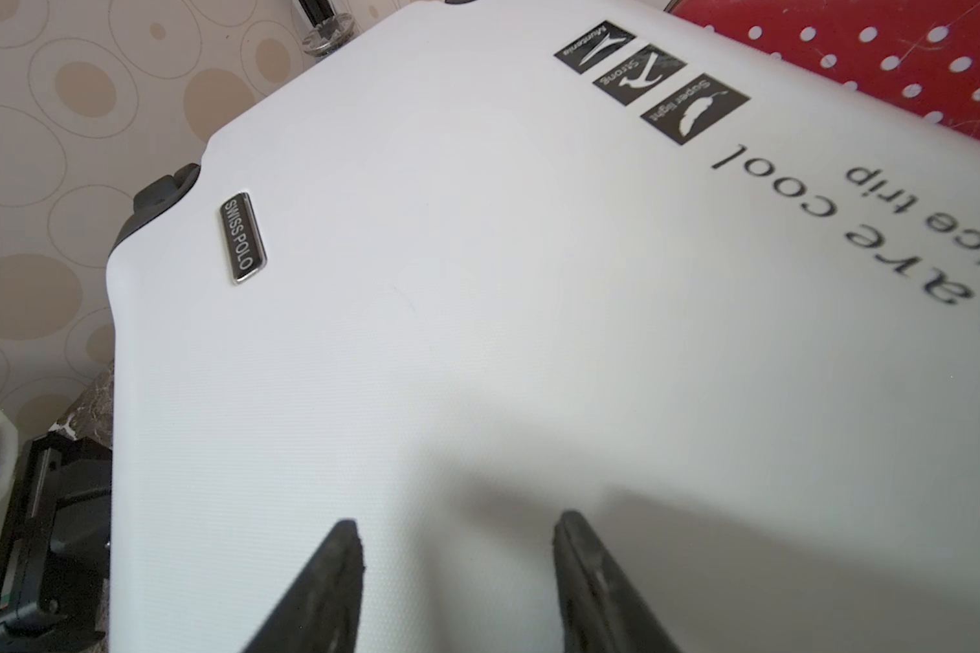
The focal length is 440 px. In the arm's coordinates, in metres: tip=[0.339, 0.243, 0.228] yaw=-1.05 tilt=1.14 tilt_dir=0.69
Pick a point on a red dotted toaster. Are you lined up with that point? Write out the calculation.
Red dotted toaster: at (924, 4)
Where the gripper would land if it went straight down: (488, 554)
Error right in the image ≈ 0.199 m
Error up in the image ≈ 0.195 m
Image right, in the arm's axes = (cos(yaw), sin(yaw)) = (cos(-1.05), sin(-1.05)) = (0.498, -0.867)
Image up, in the arm's axes = (-sin(yaw), cos(yaw)) = (0.867, 0.498)
Move = error right × image right + error up × image up = 0.199 × (0.498, -0.867) + 0.195 × (0.867, 0.498) = (0.268, -0.075) m
Target = tip + move = (0.339, 0.243) + (0.268, -0.075) = (0.607, 0.168) m
Distance to move = √(0.268² + (-0.075)²) = 0.278 m
Lined up (within 0.02 m)? 0.278 ≥ 0.02, so no
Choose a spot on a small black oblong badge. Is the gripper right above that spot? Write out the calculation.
Small black oblong badge: at (246, 254)
Where the gripper would land if it went straight down: (488, 554)
Error right in the image ≈ -0.102 m
Error up in the image ≈ 0.109 m
Image right, in the arm's axes = (cos(yaw), sin(yaw)) = (cos(-1.05), sin(-1.05)) = (0.498, -0.867)
Image up, in the arm's axes = (-sin(yaw), cos(yaw)) = (0.867, 0.498)
Move = error right × image right + error up × image up = -0.102 × (0.498, -0.867) + 0.109 × (0.867, 0.498) = (0.044, 0.143) m
Target = tip + move = (0.339, 0.243) + (0.044, 0.143) = (0.383, 0.386) m
Distance to move = √(0.044² + 0.143²) = 0.150 m
Lined up (within 0.02 m)? 0.150 ≥ 0.02, so no
